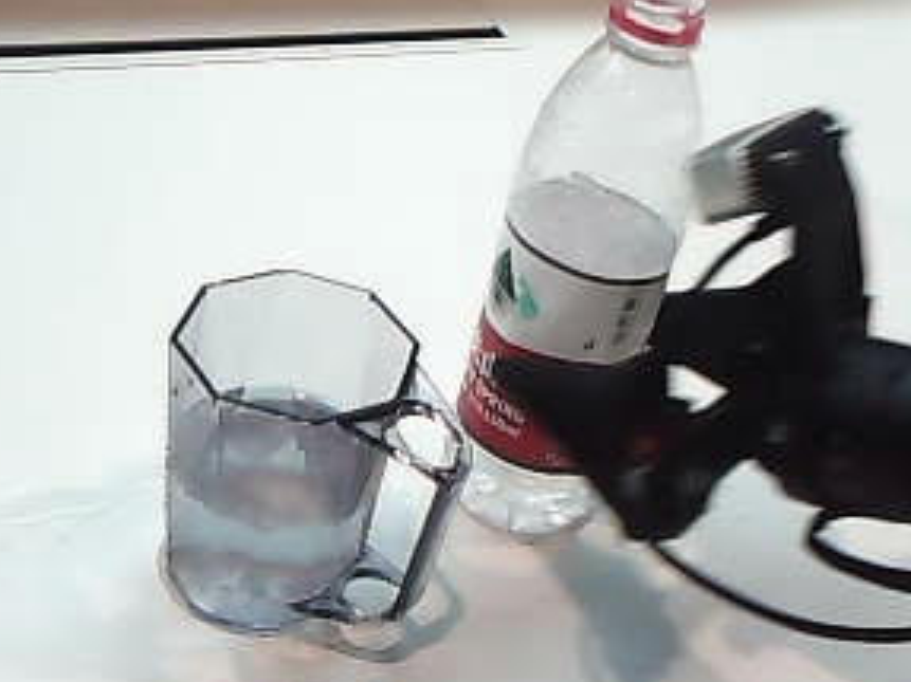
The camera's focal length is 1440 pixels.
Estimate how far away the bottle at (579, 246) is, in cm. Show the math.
True span ≈ 6.0 cm
Opposite edges: (504, 222), (667, 274)
Span in pixels = √((667 - 504)² + (274 - 222)²) = 171 px
Distance = focal length · true span / span in pixels = 1440 · 6.0 / 171 = 50.5 cm
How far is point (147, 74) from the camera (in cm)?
82.9
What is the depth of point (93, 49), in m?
0.842
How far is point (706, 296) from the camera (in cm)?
51.2
